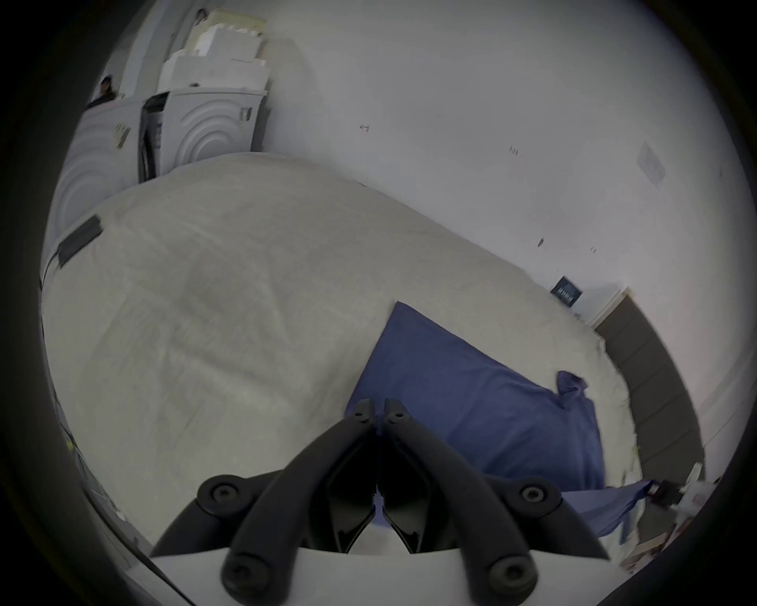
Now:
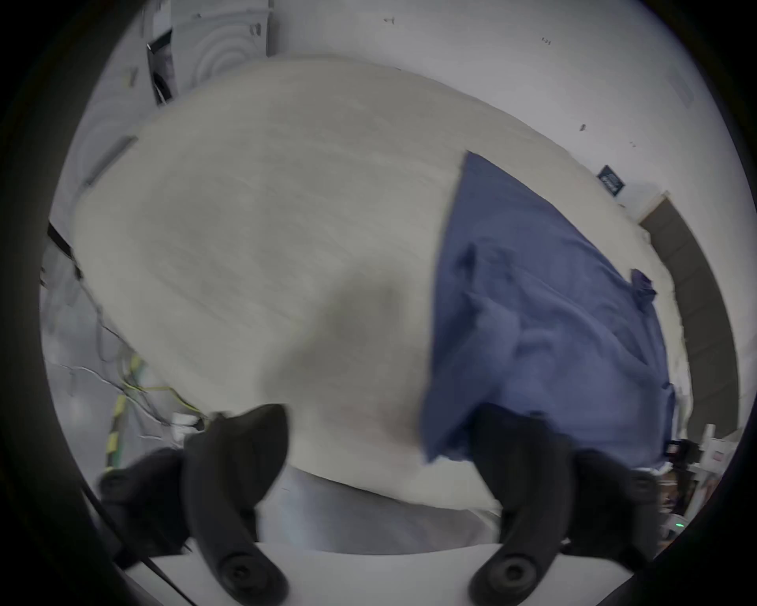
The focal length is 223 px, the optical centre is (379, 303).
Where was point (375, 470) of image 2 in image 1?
out of view
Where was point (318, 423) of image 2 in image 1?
out of view
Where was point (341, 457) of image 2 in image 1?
out of view
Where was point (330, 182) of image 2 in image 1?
[200, 422]
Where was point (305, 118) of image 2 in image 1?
[205, 306]
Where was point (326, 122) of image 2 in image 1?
[220, 319]
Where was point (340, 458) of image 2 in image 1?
out of view
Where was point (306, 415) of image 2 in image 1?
out of view
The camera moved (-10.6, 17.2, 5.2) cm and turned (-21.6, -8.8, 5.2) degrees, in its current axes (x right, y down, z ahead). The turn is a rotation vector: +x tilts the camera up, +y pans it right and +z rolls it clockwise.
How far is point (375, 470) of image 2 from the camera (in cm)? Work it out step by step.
Same point in image 1: out of view, so can't triangulate
Estimated depth ≈ 10.6 cm
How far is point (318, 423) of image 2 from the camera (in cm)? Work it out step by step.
Same point in image 1: out of view, so can't triangulate
Estimated depth ≈ 11.0 cm
